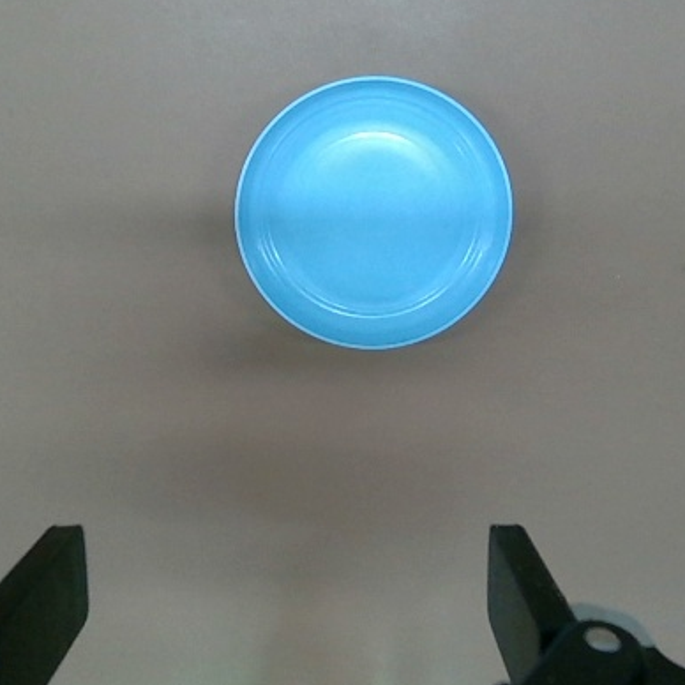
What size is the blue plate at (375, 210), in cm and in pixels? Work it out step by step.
True size ≈ 19.7 cm
Edge pixels: (276, 309), (471, 115)
Apparent size = √((471 - 276)² + (309 - 115)²) = 275 px
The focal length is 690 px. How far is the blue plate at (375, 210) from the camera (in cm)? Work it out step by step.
Depth = focal length × true size / apparent size = 690 × 19.7 / 275 = 49.4 cm
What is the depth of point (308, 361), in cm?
54.4
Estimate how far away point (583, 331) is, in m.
0.536
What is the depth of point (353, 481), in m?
0.573
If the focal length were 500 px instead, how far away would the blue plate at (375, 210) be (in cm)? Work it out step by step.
Depth = focal length × true size / apparent size = 500 × 19.7 / 275 = 35.8 cm
